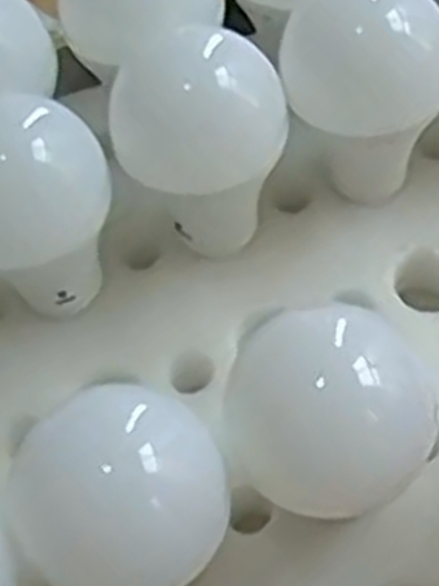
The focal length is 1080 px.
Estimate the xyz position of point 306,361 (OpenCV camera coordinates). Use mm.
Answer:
(27, 21, 333)

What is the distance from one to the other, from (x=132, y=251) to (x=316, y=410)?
0.156 meters

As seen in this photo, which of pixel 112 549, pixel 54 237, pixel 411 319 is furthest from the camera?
pixel 411 319

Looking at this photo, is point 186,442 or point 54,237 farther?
point 54,237

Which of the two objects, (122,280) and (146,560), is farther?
(122,280)

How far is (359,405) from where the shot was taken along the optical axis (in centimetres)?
32.8

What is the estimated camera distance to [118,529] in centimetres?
32.0

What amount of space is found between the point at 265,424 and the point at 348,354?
0.111 ft

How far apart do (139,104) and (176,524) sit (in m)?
0.153

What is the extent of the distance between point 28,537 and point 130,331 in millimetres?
135

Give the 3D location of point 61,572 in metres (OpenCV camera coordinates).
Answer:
(-0.047, 0.082, 0.321)

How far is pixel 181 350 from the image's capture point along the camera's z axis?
1.430 feet

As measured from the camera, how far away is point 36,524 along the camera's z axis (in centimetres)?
32.0

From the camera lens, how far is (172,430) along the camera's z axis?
331 millimetres

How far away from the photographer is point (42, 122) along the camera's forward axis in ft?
1.271

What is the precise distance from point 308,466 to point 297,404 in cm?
1.9

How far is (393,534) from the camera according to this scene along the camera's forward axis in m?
0.384

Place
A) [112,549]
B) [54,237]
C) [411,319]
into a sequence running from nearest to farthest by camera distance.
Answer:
[112,549] < [54,237] < [411,319]

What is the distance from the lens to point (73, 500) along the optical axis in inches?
12.63

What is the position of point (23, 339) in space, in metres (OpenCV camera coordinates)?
(-0.080, 0.019, 0.446)

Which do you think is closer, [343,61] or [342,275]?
[343,61]

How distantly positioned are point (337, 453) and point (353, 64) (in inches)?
6.02

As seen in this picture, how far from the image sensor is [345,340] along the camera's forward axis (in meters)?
0.336
